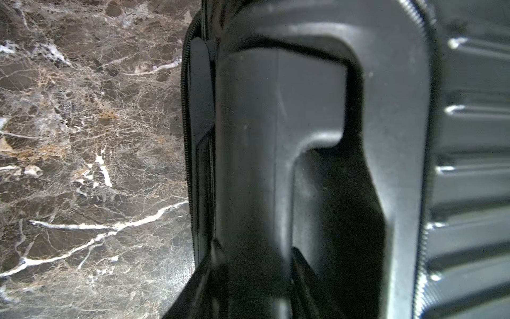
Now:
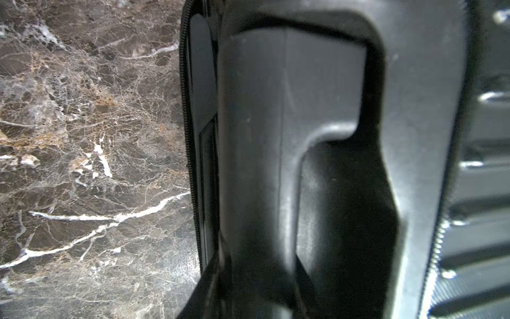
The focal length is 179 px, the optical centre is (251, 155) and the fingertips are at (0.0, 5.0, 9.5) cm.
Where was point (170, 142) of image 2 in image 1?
[168, 153]
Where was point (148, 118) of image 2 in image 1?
[148, 131]
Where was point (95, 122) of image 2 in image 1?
[97, 134]
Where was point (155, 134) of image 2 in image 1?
[155, 145]
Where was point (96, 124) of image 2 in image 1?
[98, 136]
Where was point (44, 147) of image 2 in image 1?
[47, 158]
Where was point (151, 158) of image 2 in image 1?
[150, 168]
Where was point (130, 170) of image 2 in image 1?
[129, 180]
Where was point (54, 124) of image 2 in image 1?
[58, 136]
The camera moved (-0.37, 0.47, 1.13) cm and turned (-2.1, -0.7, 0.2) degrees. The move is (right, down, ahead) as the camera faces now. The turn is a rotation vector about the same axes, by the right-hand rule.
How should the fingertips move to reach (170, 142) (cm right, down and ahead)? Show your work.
Match in image 1: (168, 153)
Lens distortion: small
Without the rotation = (168, 153) rotated by (2.1, 0.7, -0.2) degrees = (171, 147)
Shift in y = 147 - 142 = 5 px, too small to triangulate
Depth by eye ~ 22.9 cm
Right of the camera = (x - centre x) * depth / focal length = (170 - 251) * 22.9 / 179 = -10.4 cm
Down from the camera = (y - centre y) * depth / focal length = (142 - 155) * 22.9 / 179 = -1.7 cm
Offset = (right, down, depth) - fingertips = (-10.4, -1.7, 22.9) - (0.0, 5.0, 9.5) = (-10.4, -6.7, 13.4) cm
Would closing now pinch that exact spot? no
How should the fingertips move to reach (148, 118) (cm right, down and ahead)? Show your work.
Match in image 1: (148, 131)
Lens distortion: small
Without the rotation = (148, 131) rotated by (2.1, 0.7, -0.2) degrees = (150, 125)
Shift in y = 125 - 118 = 7 px, too small to triangulate
Depth by eye ~ 22.1 cm
Right of the camera ~ -12.7 cm
Down from the camera ~ -4.2 cm
Offset = (right, down, depth) - fingertips = (-12.7, -4.2, 22.1) - (0.0, 5.0, 9.5) = (-12.7, -9.2, 12.6) cm
Would closing now pinch that exact spot? no
